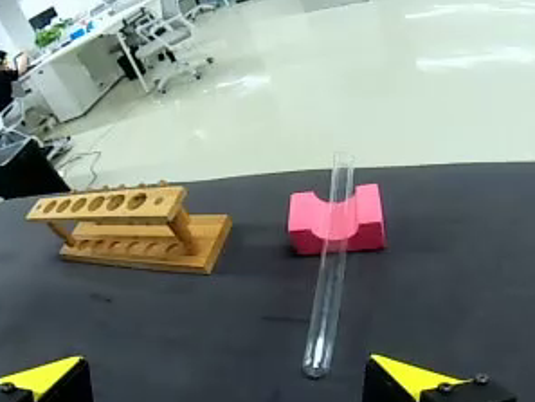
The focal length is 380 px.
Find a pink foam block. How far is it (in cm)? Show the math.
Location: (310, 215)
Edges: (290, 223), (383, 216)
Span in pixels = √((383 - 290)² + (223 - 216)²) = 93 px
Physical span ≈ 7.9 cm
Depth = focal length · physical span / span in pixels = 380 · 7.9 / 93 = 32.3 cm
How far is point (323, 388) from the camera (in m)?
0.250
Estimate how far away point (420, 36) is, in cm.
230.4
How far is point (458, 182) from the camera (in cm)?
32.7
